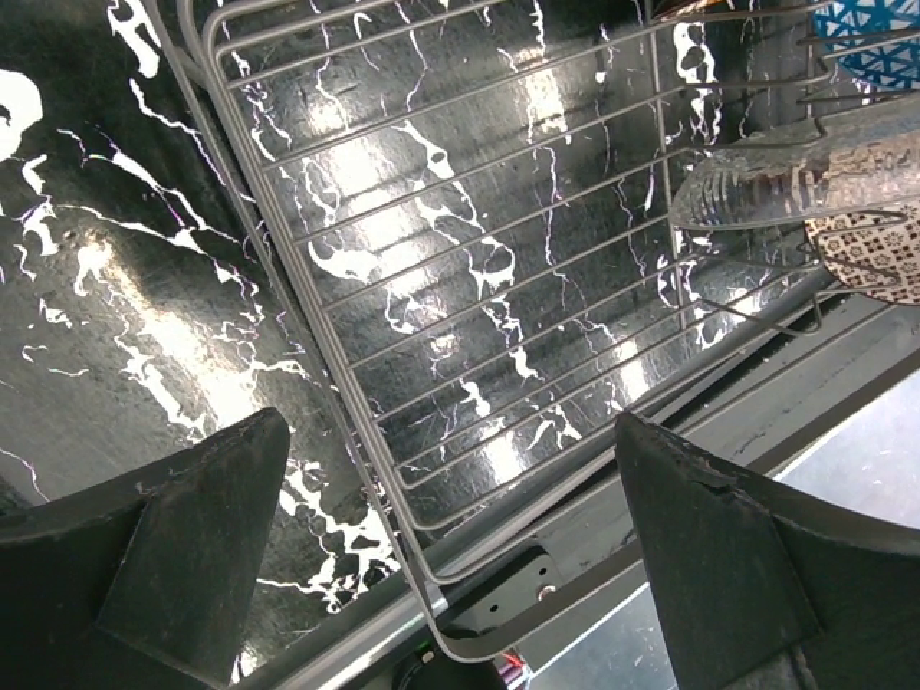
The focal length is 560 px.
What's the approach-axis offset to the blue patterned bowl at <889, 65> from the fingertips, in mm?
250

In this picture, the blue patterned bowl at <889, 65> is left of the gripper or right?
right

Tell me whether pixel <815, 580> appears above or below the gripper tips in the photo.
below

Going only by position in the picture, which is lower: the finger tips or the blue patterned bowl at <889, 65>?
the finger tips

